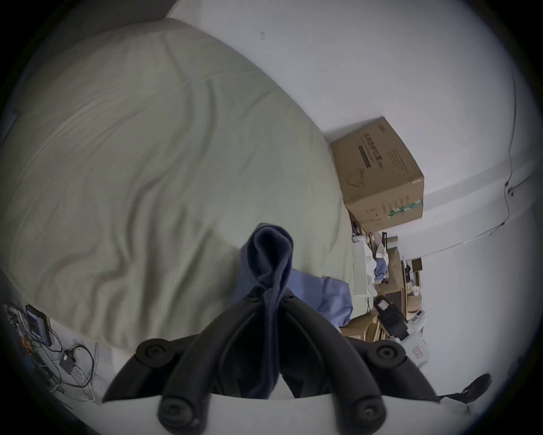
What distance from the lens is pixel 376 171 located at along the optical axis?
795 mm

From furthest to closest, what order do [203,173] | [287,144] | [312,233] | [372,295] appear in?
[372,295]
[287,144]
[312,233]
[203,173]

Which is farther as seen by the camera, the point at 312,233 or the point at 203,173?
the point at 312,233

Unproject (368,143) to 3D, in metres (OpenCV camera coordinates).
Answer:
(0.662, -0.514, 0.901)

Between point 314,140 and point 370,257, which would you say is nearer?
point 370,257

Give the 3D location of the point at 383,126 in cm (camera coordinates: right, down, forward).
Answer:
(79.0, -64.8, 83.8)

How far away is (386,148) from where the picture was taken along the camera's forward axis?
30.65 inches

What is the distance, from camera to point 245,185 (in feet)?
1.109

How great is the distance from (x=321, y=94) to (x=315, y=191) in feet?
2.490

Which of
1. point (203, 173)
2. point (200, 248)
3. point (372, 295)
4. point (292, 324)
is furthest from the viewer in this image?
point (372, 295)

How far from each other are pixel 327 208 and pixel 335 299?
35.9cm

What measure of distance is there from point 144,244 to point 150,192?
76mm

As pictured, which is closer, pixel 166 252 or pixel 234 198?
pixel 166 252

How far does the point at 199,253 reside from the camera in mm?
226

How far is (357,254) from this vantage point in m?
0.753

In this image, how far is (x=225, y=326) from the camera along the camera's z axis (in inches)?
2.42

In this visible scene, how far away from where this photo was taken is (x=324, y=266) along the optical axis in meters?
0.488

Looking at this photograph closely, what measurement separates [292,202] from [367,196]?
1.937 feet

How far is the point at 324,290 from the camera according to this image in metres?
0.426

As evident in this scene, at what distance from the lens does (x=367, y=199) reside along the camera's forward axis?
800mm

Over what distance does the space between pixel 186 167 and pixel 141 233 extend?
13.4 cm

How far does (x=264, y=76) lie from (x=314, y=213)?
814mm

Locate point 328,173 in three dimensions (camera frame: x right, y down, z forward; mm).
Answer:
(306, -242, 813)
